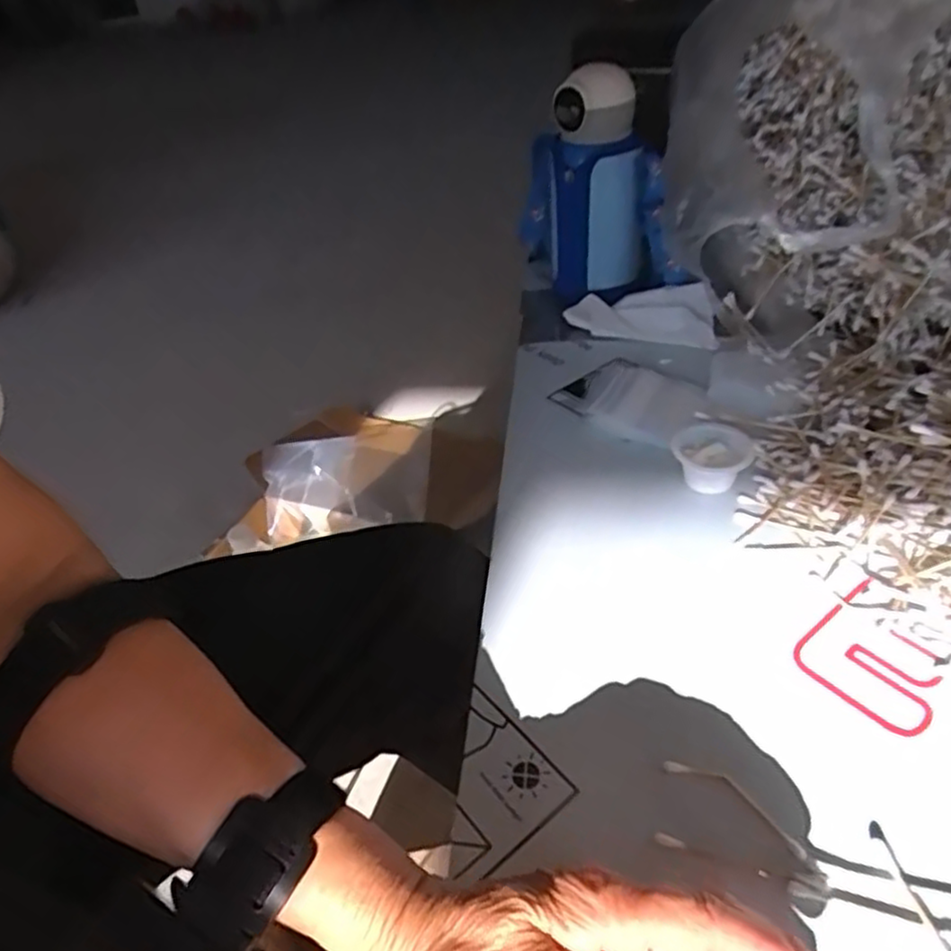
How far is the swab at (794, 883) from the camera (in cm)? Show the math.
Opposite edges: (658, 831), (827, 900)
Real size ≈ 8.0 cm
Apparent size = √((827 − 658)² + (900 − 831)²) = 183 px
Focal length ≈ 700 px
Distance from the camera = focal length × real size / apparent size = 700 × 8.0 / 183 = 30.6 cm
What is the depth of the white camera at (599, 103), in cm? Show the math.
Opposite edges: (552, 103), (635, 103)
Real size ≈ 7.6 cm
Apparent size = 635 − 552 = 83 px
Distance from the camera = focal length × real size / apparent size = 700 × 7.6 / 83 = 64.1 cm
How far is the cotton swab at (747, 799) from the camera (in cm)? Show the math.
Opposite edges: (665, 761), (810, 857)
Real size ≈ 8.2 cm
Apparent size = √((810 − 665)² + (857 − 761)²) = 174 px
Distance from the camera = focal length × real size / apparent size = 700 × 8.2 / 174 = 33.0 cm
